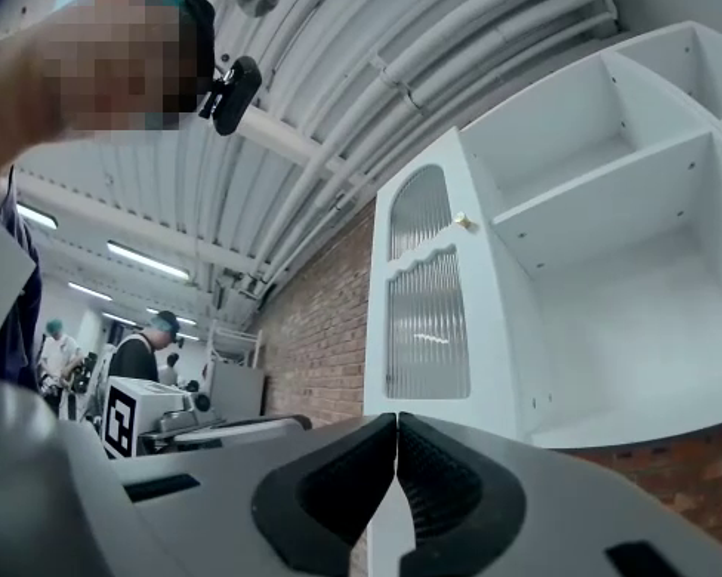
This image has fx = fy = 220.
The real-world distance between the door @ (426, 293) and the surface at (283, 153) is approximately 147 cm.
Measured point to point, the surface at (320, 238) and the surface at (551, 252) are 176 cm apart.
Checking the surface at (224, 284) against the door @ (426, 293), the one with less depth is the door @ (426, 293).
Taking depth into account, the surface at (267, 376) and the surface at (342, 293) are 152 cm apart.
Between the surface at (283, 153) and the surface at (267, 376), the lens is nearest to the surface at (283, 153).
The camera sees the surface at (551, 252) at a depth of 33 cm.
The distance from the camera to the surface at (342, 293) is 137 cm.
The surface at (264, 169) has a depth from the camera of 170 cm.
